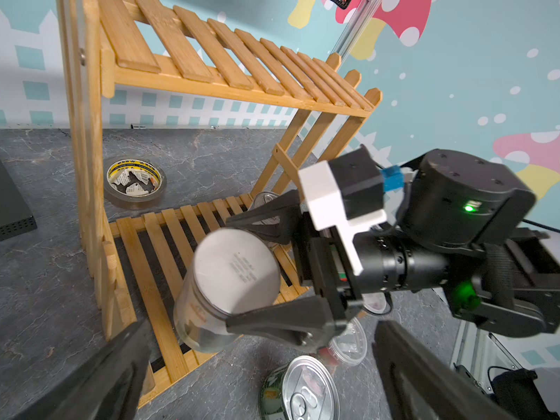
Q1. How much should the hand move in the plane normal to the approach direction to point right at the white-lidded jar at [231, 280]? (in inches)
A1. Move 0.8 in left and 1.8 in down.

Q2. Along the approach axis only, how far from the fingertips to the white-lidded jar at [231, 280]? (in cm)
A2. Around 7.7 cm to go.

